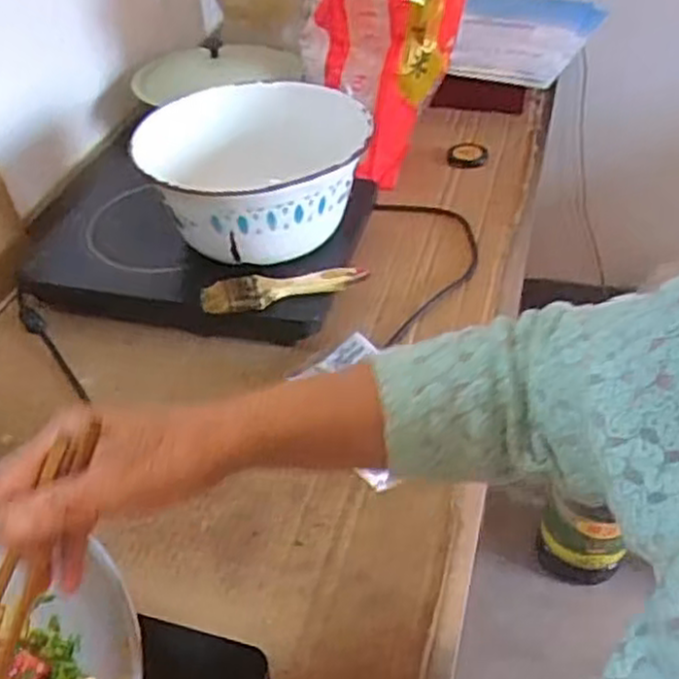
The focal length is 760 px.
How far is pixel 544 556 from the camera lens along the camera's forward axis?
1.438 m

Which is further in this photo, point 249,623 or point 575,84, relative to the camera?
point 575,84

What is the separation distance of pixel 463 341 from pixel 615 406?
0.117m

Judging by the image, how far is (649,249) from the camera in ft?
5.080

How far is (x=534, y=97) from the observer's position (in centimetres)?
117.1

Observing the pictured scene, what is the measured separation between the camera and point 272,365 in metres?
0.791

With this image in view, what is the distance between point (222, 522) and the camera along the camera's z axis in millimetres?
629

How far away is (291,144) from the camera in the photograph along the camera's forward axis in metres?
0.937

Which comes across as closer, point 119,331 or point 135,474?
point 135,474

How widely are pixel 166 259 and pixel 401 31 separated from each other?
443mm

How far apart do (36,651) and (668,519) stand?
1.286ft

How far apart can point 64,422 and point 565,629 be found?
50.26 inches

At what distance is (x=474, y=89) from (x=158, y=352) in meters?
0.694

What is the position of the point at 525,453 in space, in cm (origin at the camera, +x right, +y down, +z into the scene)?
(9.9, 6.2, 41.8)

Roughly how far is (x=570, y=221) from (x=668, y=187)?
20.2cm

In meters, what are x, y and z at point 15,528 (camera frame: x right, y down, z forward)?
(-0.148, 0.086, 0.333)

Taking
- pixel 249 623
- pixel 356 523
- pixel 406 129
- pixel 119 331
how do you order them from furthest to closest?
pixel 406 129, pixel 119 331, pixel 356 523, pixel 249 623

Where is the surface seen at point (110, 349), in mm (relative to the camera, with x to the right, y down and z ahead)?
(-247, 11, 806)

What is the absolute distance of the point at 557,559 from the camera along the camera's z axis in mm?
1430

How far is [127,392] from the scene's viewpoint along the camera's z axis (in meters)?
0.756

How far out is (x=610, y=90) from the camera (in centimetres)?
123.9

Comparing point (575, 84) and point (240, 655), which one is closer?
point (240, 655)

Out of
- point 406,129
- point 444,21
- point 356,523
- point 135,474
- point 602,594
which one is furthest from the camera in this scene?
point 602,594
